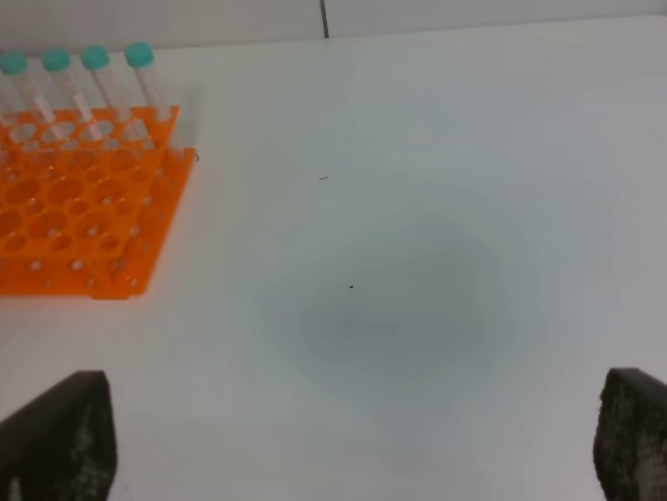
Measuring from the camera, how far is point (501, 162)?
54.0 cm

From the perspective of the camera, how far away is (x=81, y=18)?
714 millimetres

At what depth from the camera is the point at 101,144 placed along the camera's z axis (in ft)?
1.730

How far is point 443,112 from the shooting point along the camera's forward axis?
59.4 centimetres

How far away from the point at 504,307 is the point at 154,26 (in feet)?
1.682

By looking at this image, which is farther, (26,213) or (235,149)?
(235,149)

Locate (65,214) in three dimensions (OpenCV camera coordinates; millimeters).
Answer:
(-200, -30, 476)

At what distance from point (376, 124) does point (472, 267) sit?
19.2cm

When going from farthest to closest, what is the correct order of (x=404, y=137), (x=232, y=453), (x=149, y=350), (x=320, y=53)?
(x=320, y=53), (x=404, y=137), (x=149, y=350), (x=232, y=453)

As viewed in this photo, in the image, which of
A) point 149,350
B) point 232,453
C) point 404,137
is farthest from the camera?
point 404,137

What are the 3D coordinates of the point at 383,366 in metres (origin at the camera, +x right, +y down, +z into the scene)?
(0.035, 0.075, 0.423)

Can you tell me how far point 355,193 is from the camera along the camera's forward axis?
53.6 centimetres

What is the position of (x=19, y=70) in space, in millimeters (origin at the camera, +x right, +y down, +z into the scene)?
(-255, -150, 518)

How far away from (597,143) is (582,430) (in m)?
0.269

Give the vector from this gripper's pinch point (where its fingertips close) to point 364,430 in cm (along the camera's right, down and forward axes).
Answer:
(1.6, 7.9, 27.5)

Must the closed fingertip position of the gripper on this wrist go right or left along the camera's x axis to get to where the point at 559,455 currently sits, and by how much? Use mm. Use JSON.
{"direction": "right", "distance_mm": 129}

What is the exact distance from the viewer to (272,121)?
2.022 feet

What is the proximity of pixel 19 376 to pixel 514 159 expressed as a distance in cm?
42.4

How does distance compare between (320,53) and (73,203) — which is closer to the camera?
(73,203)

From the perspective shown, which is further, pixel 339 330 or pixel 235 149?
pixel 235 149

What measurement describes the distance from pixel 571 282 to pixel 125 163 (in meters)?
0.360

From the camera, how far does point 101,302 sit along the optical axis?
0.489 m

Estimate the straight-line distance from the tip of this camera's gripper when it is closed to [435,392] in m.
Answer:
0.298

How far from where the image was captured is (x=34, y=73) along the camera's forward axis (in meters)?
0.700

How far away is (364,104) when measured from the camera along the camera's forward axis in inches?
24.29

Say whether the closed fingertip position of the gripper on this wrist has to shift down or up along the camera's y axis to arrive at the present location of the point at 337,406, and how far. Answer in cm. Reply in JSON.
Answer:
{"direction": "down", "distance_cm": 6.8}

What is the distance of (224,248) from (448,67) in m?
0.306
